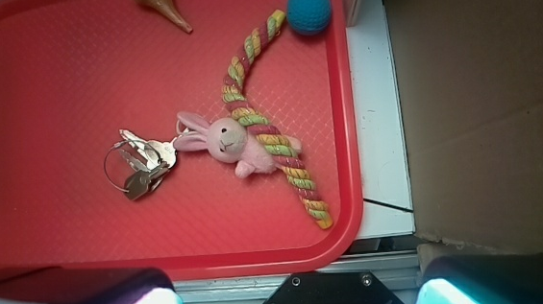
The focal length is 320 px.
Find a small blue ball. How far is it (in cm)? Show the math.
Position in the image: (310, 10)
Edge pixels: (287, 10), (331, 10)
Apparent size = 331 - 287 = 44 px
Real size ≈ 3.9 cm
Distance = focal length * real size / apparent size = 320 * 3.9 / 44 = 28.4 cm
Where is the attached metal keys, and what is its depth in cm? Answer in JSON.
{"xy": [141, 166], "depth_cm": 29.4}
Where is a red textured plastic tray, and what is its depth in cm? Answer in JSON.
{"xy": [72, 81], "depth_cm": 30.7}
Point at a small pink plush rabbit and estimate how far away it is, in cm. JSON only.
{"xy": [224, 140], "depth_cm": 25.8}
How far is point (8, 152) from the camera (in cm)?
30.1
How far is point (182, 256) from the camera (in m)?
0.291
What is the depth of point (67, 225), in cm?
29.4
